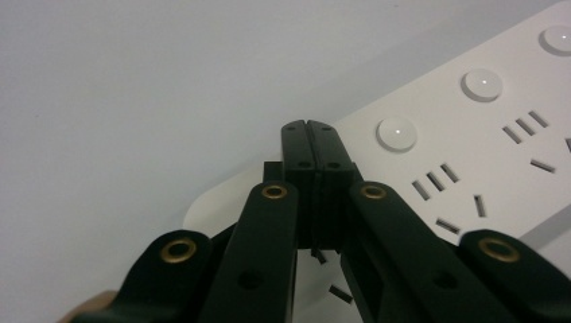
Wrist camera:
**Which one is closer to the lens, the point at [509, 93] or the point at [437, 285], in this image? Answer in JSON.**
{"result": "point at [437, 285]"}

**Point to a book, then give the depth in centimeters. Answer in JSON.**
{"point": null, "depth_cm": null}

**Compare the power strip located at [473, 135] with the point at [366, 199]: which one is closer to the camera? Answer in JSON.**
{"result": "point at [366, 199]"}

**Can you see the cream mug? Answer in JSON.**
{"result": false}

